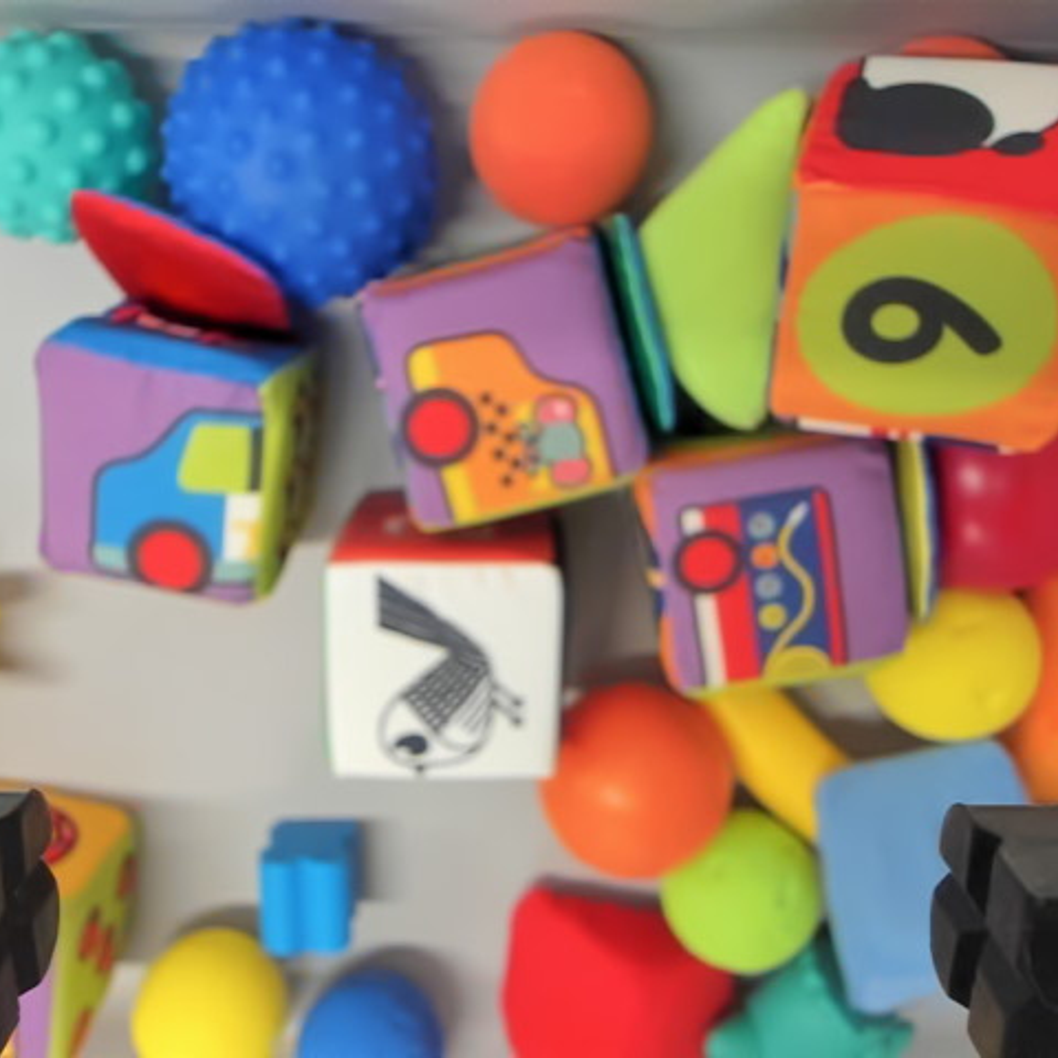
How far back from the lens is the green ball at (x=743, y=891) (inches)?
16.4 in
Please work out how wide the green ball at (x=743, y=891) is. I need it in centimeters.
5.8 cm
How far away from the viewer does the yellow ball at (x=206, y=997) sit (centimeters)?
43.7 cm
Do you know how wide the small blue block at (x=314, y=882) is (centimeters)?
3.8 cm
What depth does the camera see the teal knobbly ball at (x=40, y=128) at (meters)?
0.344 m
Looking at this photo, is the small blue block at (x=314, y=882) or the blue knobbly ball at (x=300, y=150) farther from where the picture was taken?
the small blue block
